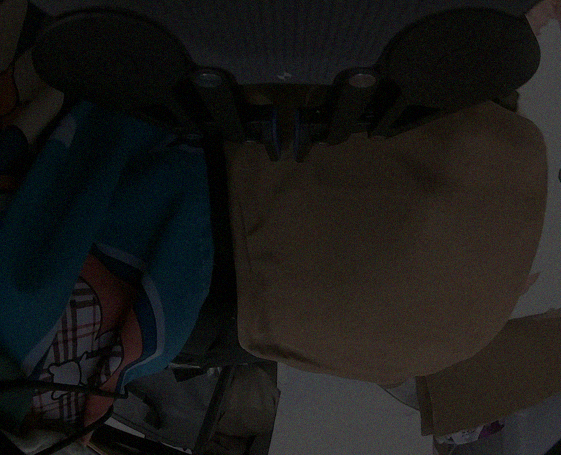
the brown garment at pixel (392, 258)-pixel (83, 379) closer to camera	pixel (83, 379)
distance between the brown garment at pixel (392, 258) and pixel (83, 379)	22 centimeters
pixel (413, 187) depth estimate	16 centimeters
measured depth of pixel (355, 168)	17 centimeters
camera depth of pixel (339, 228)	19 centimeters
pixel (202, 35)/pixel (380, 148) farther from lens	pixel (380, 148)
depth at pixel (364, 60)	5 centimeters
